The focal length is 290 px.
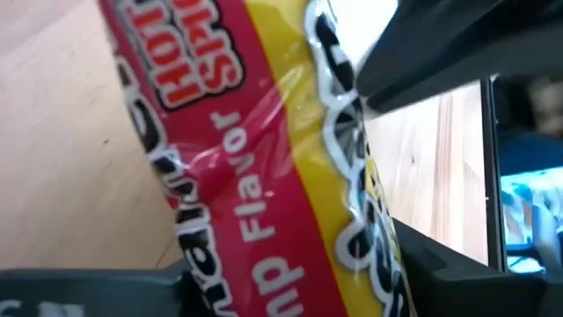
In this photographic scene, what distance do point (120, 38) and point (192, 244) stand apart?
1.62 inches

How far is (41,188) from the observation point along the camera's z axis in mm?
87

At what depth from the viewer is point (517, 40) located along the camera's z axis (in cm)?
10.6

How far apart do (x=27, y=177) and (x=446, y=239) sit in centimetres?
25.2

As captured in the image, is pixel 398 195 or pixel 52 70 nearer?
pixel 52 70

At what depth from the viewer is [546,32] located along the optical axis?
104 millimetres

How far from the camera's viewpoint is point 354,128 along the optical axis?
0.188ft

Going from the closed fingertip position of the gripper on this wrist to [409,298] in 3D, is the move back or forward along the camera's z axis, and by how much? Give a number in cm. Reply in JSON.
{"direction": "back", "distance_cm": 4.6}

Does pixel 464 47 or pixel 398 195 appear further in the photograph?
pixel 398 195

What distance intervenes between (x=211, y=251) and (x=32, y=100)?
8.5 cm

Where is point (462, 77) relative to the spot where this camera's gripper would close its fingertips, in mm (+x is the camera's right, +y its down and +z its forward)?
(62, -53, 5)

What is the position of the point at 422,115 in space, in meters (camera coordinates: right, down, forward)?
(0.124, -0.040, 0.252)

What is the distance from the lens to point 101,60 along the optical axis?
10.7 centimetres

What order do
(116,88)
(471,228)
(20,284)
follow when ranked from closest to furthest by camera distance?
(20,284) < (116,88) < (471,228)

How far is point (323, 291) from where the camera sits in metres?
0.056

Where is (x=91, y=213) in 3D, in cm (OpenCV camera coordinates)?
(-6.3, 1.7, 9.3)

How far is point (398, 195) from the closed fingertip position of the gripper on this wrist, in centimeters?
11.2

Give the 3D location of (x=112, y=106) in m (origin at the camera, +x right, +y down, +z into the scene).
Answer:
(-0.064, -0.020, 0.105)

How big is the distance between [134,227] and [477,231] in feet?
0.917

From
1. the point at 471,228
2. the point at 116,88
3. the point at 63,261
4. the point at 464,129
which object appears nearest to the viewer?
the point at 63,261

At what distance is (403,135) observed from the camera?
223 millimetres

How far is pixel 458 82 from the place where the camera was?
116 millimetres

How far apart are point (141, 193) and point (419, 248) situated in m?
0.092

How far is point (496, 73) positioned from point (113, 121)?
15.1cm

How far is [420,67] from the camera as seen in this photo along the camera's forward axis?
112mm

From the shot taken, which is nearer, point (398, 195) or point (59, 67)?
point (59, 67)

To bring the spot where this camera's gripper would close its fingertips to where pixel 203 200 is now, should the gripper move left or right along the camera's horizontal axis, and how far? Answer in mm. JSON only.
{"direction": "left", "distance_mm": 26}
